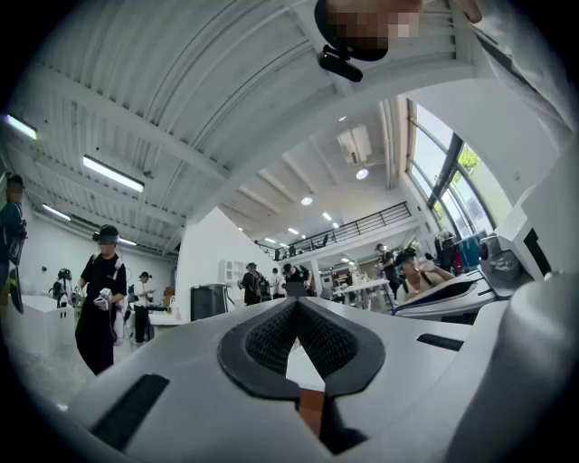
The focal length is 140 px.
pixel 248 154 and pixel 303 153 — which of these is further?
pixel 303 153

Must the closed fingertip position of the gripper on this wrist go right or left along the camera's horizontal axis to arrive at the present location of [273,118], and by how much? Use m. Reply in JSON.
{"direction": "left", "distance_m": 0.217}

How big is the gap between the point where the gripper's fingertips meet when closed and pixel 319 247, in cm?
711.0

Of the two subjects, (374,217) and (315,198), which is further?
(315,198)

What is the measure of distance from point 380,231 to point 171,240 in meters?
7.71

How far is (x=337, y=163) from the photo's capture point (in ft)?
18.06

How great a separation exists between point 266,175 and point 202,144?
15.422 feet

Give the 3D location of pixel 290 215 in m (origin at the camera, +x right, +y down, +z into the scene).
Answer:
(-0.059, -0.913, 8.171)

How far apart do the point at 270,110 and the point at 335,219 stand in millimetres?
6951

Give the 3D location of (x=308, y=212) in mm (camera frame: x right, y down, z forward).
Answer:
(971, -1066, 7657)

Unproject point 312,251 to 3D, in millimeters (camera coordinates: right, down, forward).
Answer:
(1069, 1091, 6942)

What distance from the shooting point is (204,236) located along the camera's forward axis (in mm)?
3273

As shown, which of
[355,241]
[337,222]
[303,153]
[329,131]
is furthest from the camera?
[337,222]

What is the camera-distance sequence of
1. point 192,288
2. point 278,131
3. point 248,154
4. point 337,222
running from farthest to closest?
point 337,222 → point 192,288 → point 248,154 → point 278,131

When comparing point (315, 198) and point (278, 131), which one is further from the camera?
point (315, 198)

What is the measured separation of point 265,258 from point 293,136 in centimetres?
485.3

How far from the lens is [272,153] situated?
1.48m

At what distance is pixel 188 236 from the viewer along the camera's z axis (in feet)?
8.12

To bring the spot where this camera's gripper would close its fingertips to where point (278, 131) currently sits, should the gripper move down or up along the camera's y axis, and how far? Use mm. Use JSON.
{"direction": "up", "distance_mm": 1199}

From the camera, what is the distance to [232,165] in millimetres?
1776

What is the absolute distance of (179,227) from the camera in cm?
281.8

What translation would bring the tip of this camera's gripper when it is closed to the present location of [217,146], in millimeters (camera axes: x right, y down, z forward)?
(-972, -1157, 1369)

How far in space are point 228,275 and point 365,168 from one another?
686.2 cm

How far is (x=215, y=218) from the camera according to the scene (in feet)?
12.93

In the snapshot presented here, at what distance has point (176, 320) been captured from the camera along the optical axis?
1.26 m

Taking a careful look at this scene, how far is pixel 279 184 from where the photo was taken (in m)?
6.54

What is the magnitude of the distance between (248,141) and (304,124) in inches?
29.70
